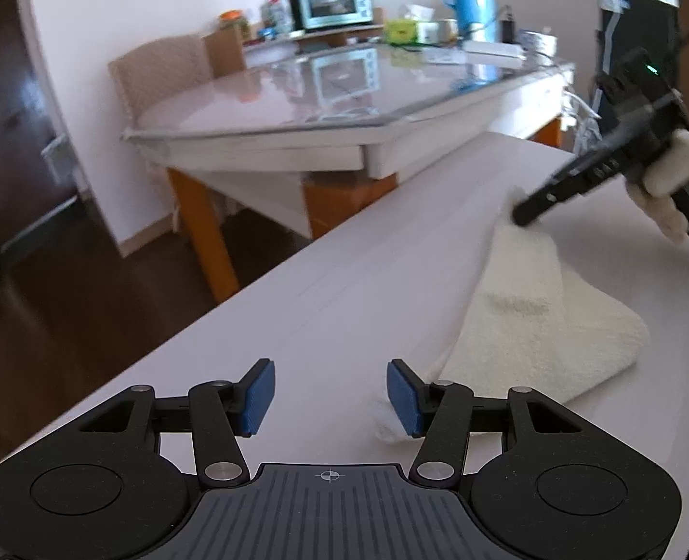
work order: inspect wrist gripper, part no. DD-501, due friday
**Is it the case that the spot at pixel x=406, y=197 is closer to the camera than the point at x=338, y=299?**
No

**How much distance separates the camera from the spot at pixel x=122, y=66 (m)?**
1.031

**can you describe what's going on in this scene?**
a crumpled cream cloth lies on a pale tabletop, with a black robot gripper reaching in from the right and another gripper in the foreground. behind it there's a shiny-topped table with a chair and assorted household items around it. the floor is dark.

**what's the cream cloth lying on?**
the cream cloth is on the pale, smooth tabletop.

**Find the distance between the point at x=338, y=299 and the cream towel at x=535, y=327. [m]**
0.150

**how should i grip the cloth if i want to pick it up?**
pinch a raised fold and lift gently

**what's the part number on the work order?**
DD-501

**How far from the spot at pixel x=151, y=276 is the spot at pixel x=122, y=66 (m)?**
0.932

